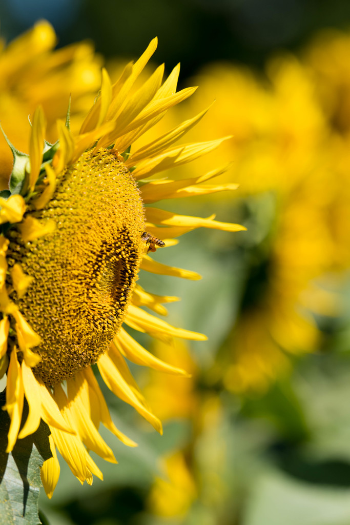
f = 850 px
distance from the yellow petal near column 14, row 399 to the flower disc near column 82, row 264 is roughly three inches
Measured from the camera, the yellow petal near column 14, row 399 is eighteen inches away.
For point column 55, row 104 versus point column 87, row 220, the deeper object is point column 55, row 104.
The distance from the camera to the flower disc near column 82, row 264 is twenty inches.
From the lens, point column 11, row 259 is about nineteen inches away.
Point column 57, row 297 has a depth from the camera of twenty inches.
